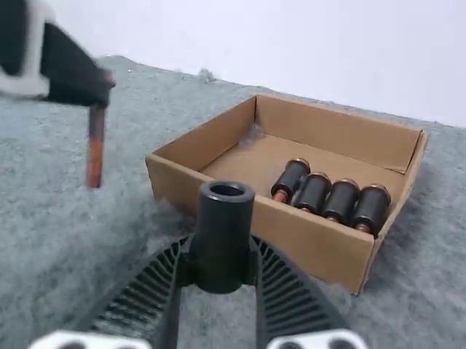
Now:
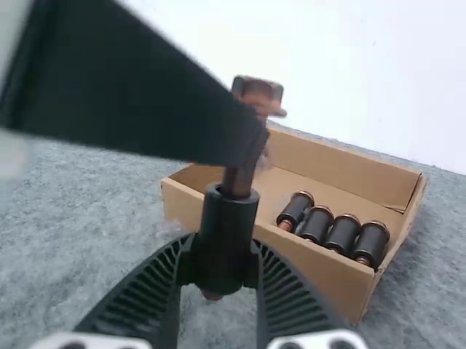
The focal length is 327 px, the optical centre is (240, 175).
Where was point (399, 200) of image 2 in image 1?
[399, 160]
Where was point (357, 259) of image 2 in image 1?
[356, 226]
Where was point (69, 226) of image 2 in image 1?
[56, 212]
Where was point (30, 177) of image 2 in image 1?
[13, 164]
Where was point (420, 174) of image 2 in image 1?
[421, 132]
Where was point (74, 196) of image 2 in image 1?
[60, 181]
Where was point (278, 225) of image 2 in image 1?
[273, 195]
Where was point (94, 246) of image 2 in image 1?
[82, 231]
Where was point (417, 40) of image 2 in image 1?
out of view
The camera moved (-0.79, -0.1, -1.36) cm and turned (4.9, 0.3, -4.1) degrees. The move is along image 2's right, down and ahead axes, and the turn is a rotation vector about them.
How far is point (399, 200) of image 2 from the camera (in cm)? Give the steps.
In image 1: (399, 160)
Lens distortion: small
Corrected for the turn = (399, 160) rotated by (-4.9, -0.3, 4.1) degrees = (397, 199)
Shift in x = 397 - 399 = -2 px, too small to triangulate
Estimated depth ≈ 28.6 cm
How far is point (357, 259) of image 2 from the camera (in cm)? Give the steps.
In image 1: (356, 226)
Lens distortion: small
Corrected for the turn = (356, 226) rotated by (-4.9, -0.3, 4.1) degrees = (351, 263)
Shift in x = 351 - 357 = -6 px, too small to triangulate
Estimated depth ≈ 21.3 cm
